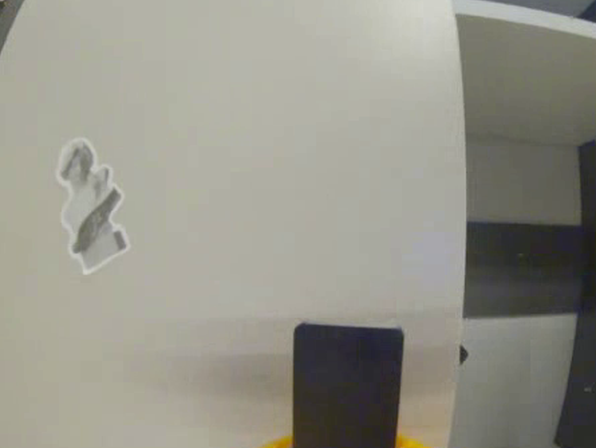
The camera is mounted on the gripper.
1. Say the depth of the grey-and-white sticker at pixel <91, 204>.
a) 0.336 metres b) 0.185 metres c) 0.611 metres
b
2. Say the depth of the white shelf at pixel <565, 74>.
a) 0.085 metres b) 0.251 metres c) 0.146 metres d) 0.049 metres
b
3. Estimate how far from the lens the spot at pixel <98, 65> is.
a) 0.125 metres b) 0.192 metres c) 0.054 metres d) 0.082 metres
b
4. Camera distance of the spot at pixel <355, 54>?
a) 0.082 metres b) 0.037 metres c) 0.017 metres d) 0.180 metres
d
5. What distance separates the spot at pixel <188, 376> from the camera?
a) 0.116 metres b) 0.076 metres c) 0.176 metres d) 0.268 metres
c
